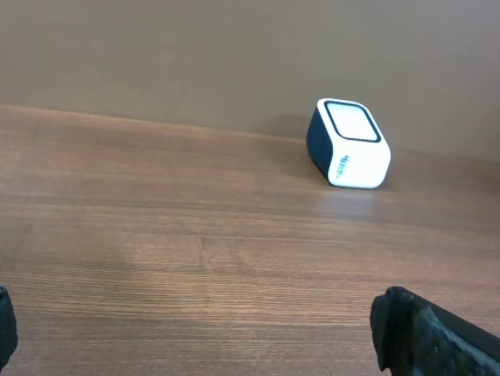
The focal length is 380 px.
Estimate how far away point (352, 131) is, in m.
0.54
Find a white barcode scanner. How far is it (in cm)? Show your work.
Location: (348, 149)
Edge pixels: (306, 138), (389, 149)
Size in pixels = √((389 − 306)² + (149 − 138)²) = 84 px
Physical size ≈ 12.1 cm
Distance = focal length × physical size ÷ size in pixels = 380 × 12.1 ÷ 84 = 54.7 cm
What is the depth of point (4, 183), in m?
0.42
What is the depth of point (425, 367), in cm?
7.9
